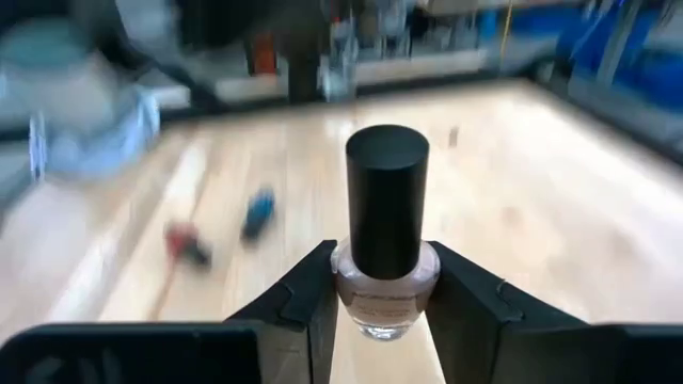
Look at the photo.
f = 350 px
Point to a black cap.
(x=386, y=197)

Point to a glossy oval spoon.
not in view

